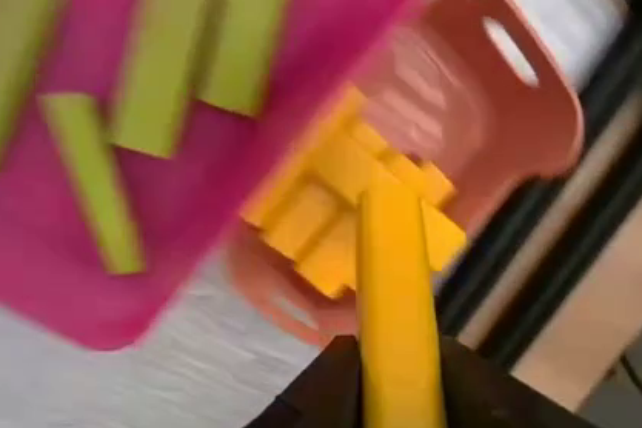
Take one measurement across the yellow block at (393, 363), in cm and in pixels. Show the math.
True size ≈ 1.3 cm
Edges: (361, 365), (438, 362)
Size in the image = sqrt((438 - 361)^2 + (365 - 362)^2) = 77 px
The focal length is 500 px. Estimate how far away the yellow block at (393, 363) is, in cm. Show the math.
Distance from the camera = focal length * true size / size in the image = 500 * 1.3 / 77 = 8.4 cm
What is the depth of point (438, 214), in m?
0.229
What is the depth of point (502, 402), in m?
0.074
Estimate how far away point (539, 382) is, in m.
0.364
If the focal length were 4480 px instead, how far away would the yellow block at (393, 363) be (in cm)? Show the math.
Distance from the camera = focal length * true size / size in the image = 4480 * 1.3 / 77 = 75.6 cm
